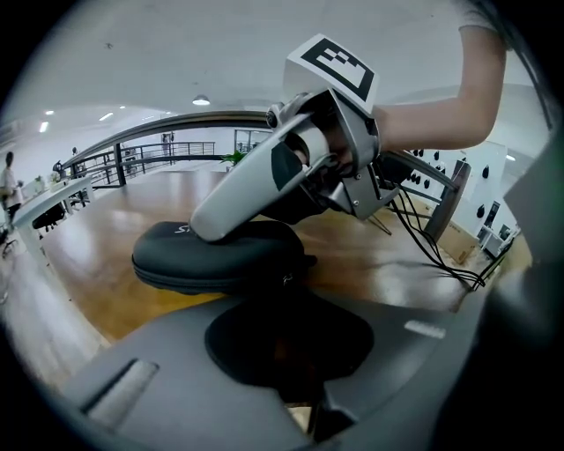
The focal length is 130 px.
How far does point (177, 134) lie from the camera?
3.329m

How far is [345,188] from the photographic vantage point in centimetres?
11.4

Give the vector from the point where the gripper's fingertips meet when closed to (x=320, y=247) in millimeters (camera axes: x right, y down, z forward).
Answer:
(43, -19, 65)

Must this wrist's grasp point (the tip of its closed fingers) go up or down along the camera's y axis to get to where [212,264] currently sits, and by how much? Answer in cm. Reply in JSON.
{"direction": "up", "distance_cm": 2.7}

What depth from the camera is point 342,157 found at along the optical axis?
0.107m

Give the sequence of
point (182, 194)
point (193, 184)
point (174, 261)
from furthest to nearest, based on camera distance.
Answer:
point (193, 184) → point (182, 194) → point (174, 261)

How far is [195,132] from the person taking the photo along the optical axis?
12.578 ft

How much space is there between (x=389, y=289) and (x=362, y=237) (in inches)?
4.15

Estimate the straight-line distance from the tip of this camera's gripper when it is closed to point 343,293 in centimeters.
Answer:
5.4

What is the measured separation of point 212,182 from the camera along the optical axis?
391mm

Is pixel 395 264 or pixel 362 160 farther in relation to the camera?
pixel 395 264

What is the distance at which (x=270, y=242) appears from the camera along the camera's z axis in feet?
0.311

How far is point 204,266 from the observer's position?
0.075 meters

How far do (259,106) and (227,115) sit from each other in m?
0.151

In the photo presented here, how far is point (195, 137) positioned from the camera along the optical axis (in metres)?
3.919

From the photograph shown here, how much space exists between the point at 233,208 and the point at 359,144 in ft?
0.342

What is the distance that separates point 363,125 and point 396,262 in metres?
0.187

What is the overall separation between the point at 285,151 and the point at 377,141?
0.081 m

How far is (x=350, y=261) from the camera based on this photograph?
0.158 m

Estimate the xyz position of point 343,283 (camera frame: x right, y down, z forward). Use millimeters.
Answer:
(64, 64, 127)

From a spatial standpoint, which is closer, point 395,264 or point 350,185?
point 350,185

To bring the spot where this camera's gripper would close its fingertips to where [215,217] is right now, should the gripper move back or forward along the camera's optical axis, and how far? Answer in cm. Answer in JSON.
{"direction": "back", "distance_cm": 1.9}

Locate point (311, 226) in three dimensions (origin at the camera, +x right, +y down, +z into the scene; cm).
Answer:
(4.8, 0.7, 22.1)

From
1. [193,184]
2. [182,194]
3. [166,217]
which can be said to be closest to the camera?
[166,217]

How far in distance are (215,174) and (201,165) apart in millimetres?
5356

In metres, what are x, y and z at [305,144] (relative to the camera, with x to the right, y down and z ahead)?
(0.018, -0.061, 0.095)
